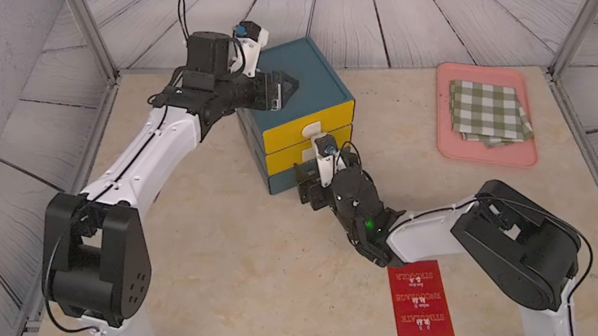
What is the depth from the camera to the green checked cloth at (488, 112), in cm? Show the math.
Edge pixels: (450, 112), (525, 112)
Real size: about 17.7 cm
Size in the image = 525 - 450 = 75 px
Focal length: about 470 px
Depth = focal length * real size / size in the image = 470 * 17.7 / 75 = 110.9 cm
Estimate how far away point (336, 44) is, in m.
1.22
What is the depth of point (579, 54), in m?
1.19
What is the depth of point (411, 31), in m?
1.19
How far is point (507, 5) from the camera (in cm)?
112.8
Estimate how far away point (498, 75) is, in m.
1.23
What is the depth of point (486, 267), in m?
0.54
